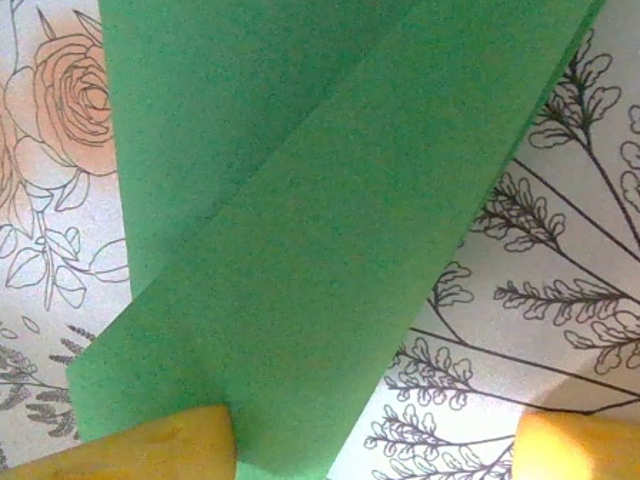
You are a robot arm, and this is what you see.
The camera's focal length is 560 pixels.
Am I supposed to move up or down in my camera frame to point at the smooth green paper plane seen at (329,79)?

up

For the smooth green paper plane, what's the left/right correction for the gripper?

8 mm to the left

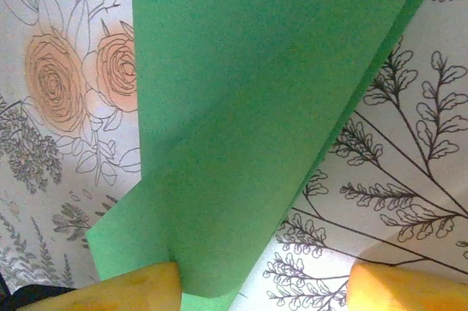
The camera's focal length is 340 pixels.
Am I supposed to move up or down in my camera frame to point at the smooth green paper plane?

up

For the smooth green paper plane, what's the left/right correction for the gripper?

3 mm to the left

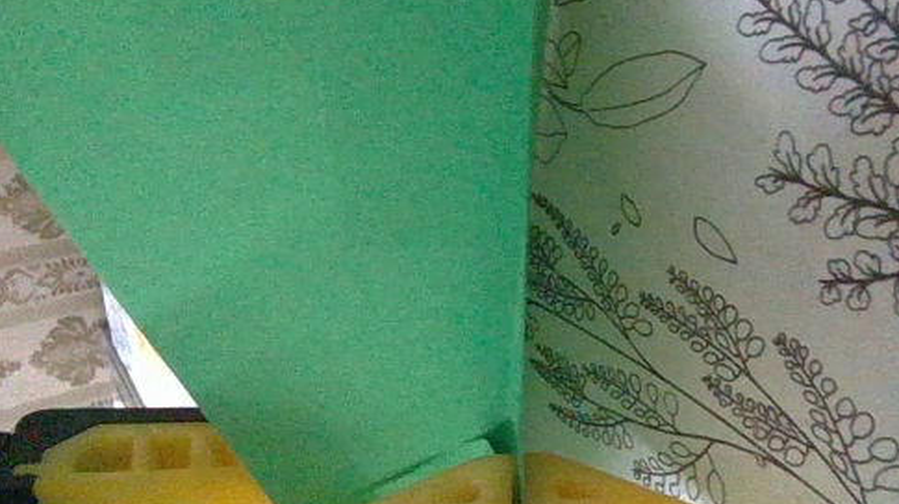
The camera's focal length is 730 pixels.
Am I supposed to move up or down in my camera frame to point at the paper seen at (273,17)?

up

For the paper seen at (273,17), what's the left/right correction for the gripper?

27 mm to the left

